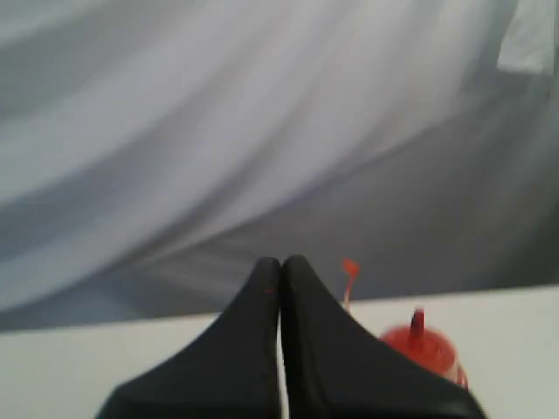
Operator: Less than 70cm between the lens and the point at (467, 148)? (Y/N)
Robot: N
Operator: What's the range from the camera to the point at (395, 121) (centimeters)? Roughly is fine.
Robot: 101cm
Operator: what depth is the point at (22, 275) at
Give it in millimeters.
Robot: 1140mm
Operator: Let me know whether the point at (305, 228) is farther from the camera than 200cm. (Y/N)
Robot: N
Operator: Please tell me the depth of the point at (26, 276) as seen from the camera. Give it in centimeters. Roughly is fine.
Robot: 114cm
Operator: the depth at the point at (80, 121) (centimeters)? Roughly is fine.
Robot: 98cm
